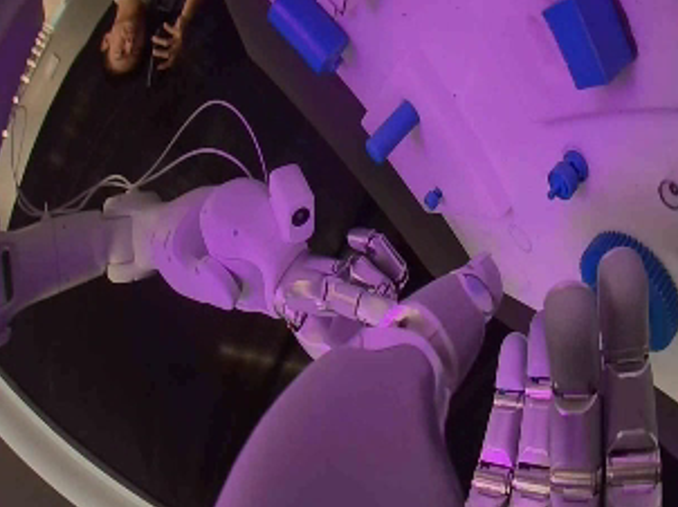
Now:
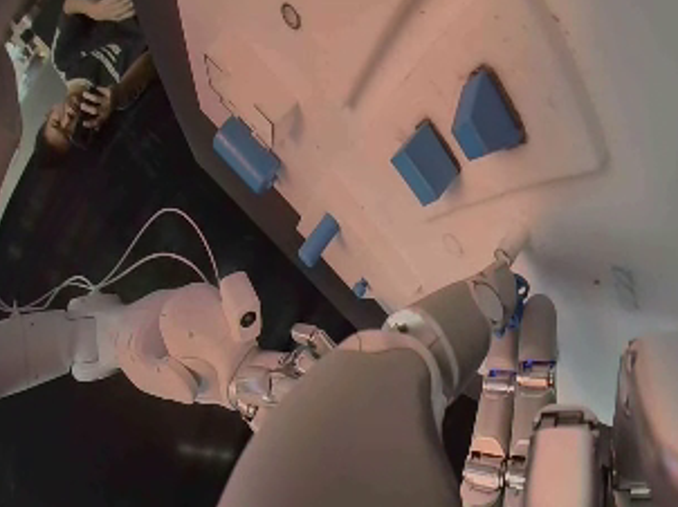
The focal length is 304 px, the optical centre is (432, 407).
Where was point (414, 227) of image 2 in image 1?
[524, 129]
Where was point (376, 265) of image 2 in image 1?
[459, 172]
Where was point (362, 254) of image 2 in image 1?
[443, 156]
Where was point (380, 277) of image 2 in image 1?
[461, 187]
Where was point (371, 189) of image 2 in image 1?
[473, 72]
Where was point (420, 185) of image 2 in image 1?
[586, 57]
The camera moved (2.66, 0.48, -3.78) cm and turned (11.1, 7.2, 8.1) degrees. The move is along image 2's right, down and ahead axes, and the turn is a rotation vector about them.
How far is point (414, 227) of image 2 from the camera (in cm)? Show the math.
Match in image 1: (524, 129)
Lens distortion: too large to triangulate
Depth by eye ≈ 17.9 cm
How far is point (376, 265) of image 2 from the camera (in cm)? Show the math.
Match in image 1: (459, 172)
Lens distortion: too large to triangulate
Depth by eye ≈ 24.7 cm
